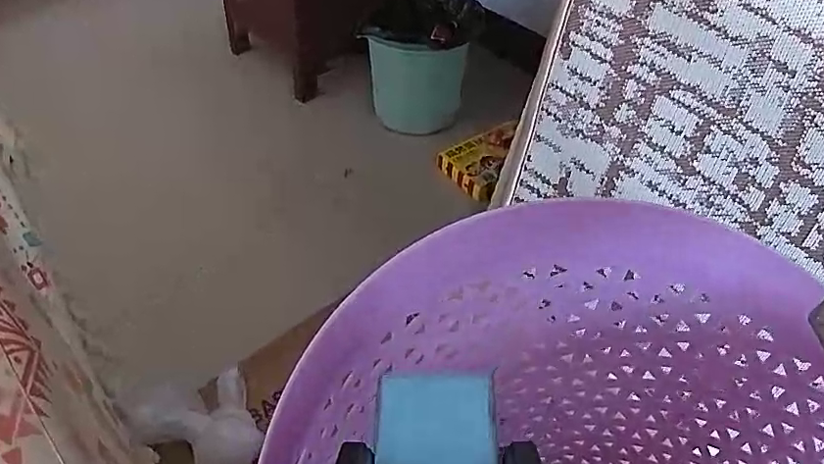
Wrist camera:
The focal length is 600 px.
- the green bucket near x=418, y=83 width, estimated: 0.20 m
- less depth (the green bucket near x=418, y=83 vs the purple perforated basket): the purple perforated basket
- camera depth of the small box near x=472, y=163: 1.28 m
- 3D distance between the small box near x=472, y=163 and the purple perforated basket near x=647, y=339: 1.10 m
